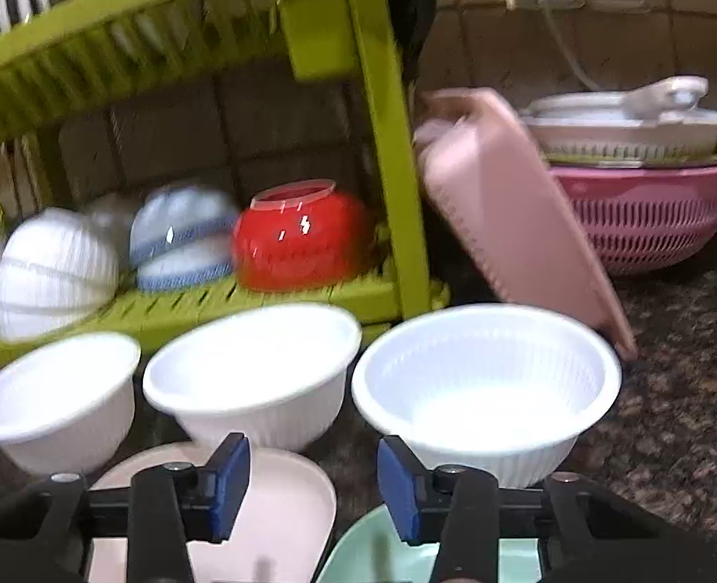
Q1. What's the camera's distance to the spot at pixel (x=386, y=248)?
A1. 16.9 inches

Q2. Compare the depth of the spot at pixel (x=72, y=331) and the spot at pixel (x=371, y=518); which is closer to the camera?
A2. the spot at pixel (x=371, y=518)

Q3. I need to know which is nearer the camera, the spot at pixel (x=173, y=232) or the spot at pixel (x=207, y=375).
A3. the spot at pixel (x=207, y=375)

